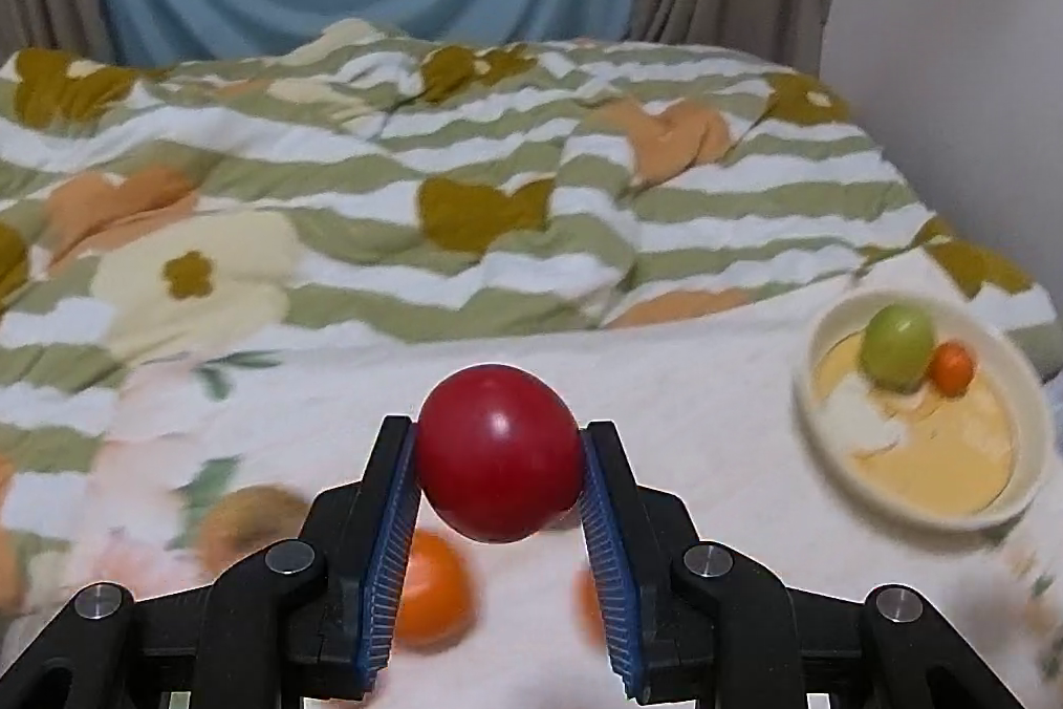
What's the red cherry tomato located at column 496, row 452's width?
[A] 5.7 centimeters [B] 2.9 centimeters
B

